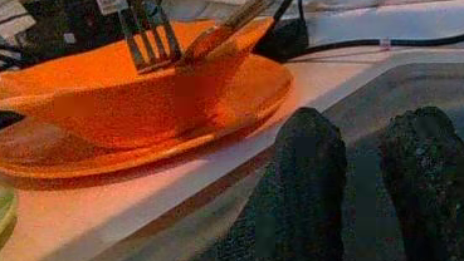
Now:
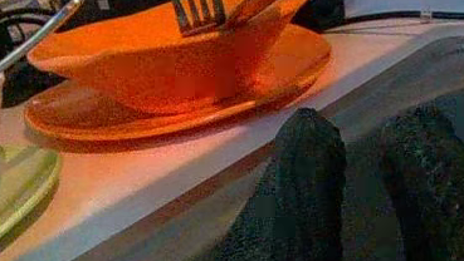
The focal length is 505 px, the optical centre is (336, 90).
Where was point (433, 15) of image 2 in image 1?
[391, 43]
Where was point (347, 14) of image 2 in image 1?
[310, 43]
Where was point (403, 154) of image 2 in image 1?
on the gripper
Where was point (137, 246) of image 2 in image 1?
out of view
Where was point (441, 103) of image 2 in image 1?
hidden
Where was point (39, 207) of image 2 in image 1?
out of view
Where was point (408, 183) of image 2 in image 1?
on the gripper
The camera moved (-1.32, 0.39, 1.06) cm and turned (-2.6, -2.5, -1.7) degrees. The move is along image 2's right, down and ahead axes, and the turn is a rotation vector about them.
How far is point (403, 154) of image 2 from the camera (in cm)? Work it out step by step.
Same point in image 1: it moves with the camera, so can't triangulate
Depth ≈ 8.6 cm
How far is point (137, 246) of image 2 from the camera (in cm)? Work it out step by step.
Same point in image 1: out of view, so can't triangulate
Depth ≈ 20.7 cm
